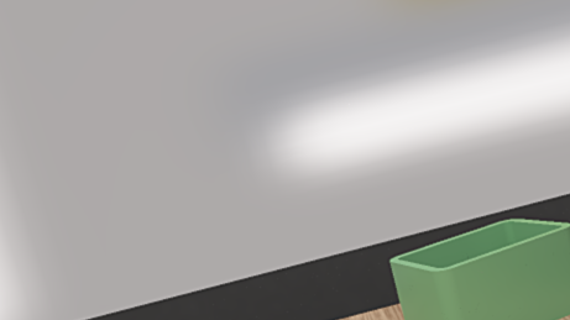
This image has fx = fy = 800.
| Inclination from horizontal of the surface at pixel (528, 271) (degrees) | 90 |
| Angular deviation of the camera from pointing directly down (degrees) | 87 |
